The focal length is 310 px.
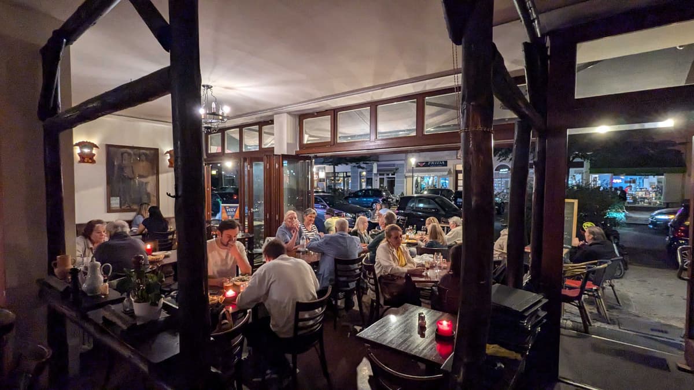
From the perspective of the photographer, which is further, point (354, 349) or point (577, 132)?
point (577, 132)

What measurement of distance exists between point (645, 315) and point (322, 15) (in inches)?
226

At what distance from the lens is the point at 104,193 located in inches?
271

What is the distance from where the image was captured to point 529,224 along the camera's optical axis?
6113 millimetres

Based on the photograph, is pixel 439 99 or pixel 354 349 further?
pixel 439 99

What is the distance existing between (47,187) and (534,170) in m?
4.33

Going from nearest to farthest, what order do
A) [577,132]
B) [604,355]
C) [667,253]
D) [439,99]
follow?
[604,355]
[439,99]
[577,132]
[667,253]

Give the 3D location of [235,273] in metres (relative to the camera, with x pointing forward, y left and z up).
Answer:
(3.81, 1.35, -0.95)

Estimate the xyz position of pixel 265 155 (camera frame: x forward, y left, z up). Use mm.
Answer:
(6977, 1802, 872)

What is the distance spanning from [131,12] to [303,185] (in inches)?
198

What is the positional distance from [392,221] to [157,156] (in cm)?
606

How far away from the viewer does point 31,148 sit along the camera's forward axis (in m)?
2.75

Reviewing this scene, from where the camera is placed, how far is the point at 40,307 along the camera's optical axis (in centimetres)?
277

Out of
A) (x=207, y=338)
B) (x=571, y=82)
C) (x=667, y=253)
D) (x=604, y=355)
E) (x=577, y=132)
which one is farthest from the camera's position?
(x=667, y=253)

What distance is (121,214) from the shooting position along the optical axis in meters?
7.11

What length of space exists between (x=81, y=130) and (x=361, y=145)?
227 inches

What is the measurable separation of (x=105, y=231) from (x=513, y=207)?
4955 millimetres

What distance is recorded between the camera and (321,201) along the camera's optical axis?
45.4 feet

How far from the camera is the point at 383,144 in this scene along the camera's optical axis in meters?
5.62

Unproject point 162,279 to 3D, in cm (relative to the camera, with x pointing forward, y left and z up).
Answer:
(197, 115, -53)

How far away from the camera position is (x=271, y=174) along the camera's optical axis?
6.89 metres

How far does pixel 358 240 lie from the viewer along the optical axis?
449 cm

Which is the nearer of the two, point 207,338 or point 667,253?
point 207,338
